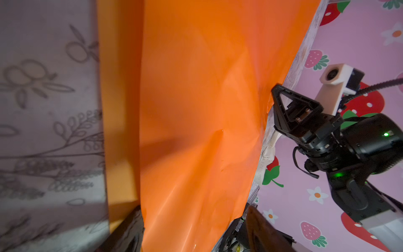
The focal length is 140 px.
Which of these is closer to the viewer: the sheet @ x=196, y=109 or point x=274, y=194?
the sheet @ x=196, y=109
Distance from camera: which is greater, point x=222, y=193 or point x=174, y=138?
point x=222, y=193
Camera-to-point x=147, y=190 range? A rough figure will do.
9 centimeters
the depth at point x=200, y=91? A rough figure will do.
9 centimeters
Out of point x=67, y=242 and point x=245, y=235, which one is the farther away?
point x=245, y=235
What's the 3D distance point x=274, y=194 to the sheet @ x=196, y=109? A rough figure will do.
73 centimeters
